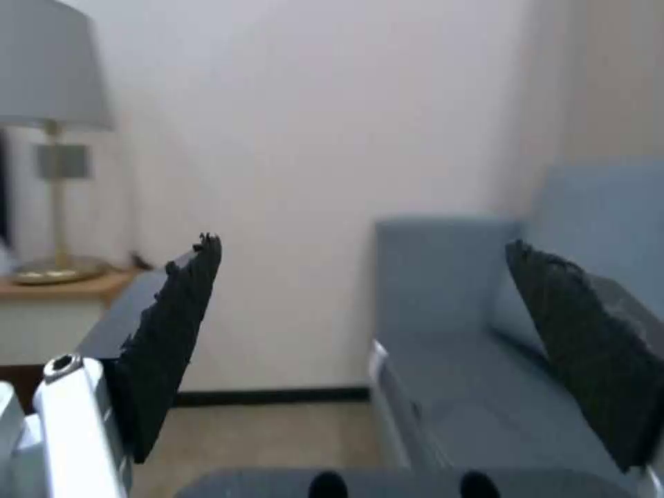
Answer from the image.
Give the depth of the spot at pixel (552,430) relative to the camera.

0.648 meters

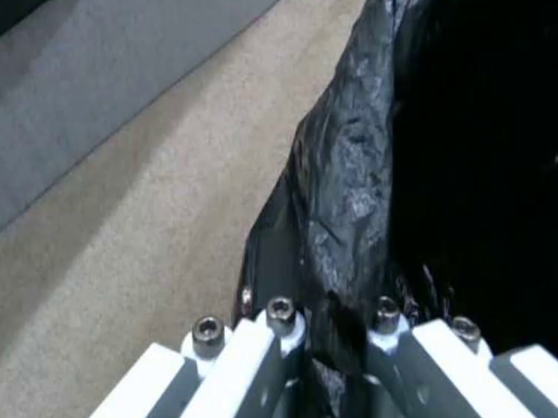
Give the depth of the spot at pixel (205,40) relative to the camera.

0.611 meters

